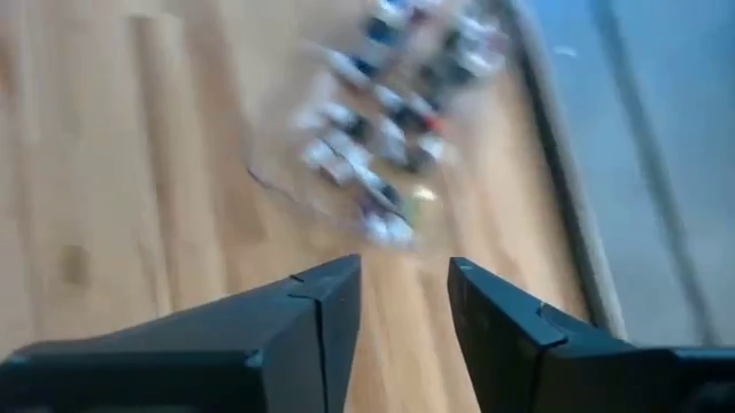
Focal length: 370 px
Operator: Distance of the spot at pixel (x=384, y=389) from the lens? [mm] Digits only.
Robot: 333
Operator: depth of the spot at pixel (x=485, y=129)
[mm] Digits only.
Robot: 406
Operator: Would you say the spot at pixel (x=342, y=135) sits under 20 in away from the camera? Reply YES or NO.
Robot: YES.
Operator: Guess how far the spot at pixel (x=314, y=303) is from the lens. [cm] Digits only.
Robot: 7.3
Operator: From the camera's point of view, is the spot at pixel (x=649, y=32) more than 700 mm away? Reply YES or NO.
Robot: YES.
